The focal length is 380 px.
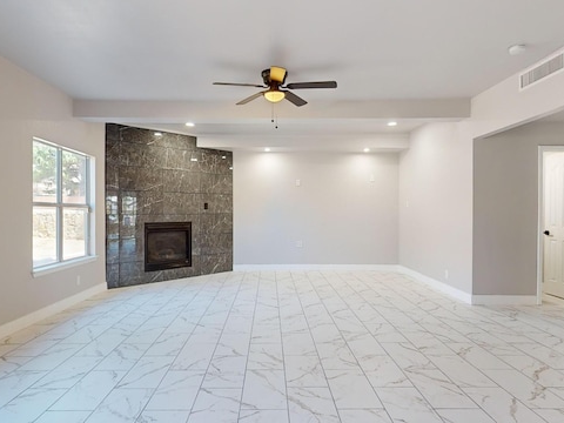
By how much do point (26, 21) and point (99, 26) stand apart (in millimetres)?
538

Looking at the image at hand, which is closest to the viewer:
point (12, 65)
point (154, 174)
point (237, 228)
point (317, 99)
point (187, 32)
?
point (187, 32)

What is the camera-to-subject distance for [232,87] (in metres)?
4.36

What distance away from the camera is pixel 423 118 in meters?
4.98

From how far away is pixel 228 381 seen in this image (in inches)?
105

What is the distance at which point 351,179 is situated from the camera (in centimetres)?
788

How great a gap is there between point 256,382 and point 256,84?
121 inches

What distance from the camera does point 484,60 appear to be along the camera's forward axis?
146 inches

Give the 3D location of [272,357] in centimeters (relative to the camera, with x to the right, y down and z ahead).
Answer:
(-8, 121, 313)

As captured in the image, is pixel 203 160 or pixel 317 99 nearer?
pixel 317 99

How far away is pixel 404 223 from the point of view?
7489 millimetres

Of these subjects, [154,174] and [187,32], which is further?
[154,174]

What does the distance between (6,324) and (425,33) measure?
464 cm

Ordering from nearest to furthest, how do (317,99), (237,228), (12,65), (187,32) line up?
(187,32) → (12,65) → (317,99) → (237,228)

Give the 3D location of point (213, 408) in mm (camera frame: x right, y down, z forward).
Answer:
(-421, 1203, 2303)

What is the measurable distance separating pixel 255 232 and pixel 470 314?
4349mm

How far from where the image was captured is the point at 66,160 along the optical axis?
15.9 feet

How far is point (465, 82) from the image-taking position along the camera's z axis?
4.33 m

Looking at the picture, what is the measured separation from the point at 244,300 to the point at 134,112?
9.54 feet

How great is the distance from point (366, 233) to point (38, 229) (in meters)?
5.80

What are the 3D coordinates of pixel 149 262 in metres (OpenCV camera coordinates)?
(-2.26, 0.87, 6.41)

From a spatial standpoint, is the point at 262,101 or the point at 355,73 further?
the point at 262,101

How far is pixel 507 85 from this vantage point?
423cm
